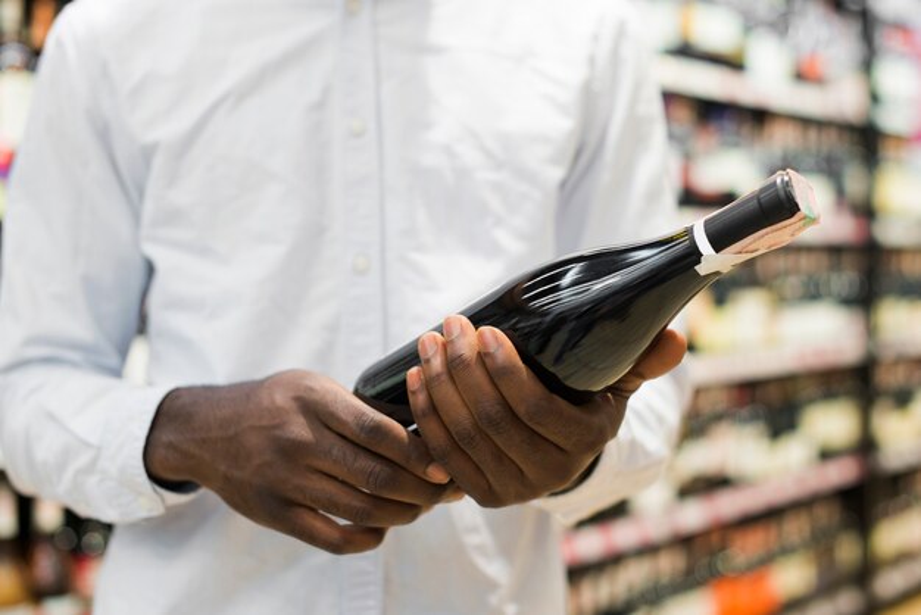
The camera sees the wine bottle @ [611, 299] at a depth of 3.4 ft.
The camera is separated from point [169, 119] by 4.2 ft.
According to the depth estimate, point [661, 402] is 4.3 ft from the camera.
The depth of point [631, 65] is 4.4 ft.
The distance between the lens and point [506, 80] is 4.4 ft.
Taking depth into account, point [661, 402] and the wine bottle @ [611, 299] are 0.9 ft apart.
